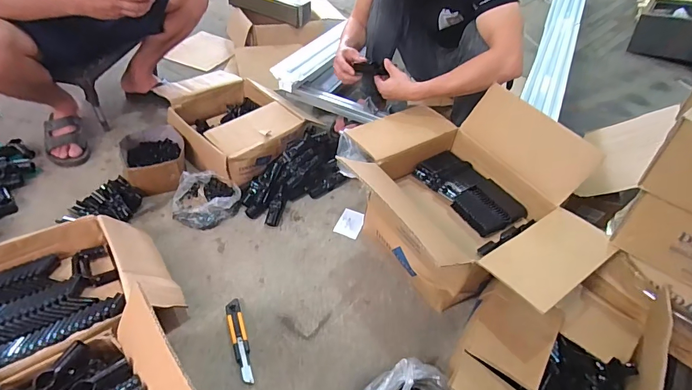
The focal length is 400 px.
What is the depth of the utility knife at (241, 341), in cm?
82.9
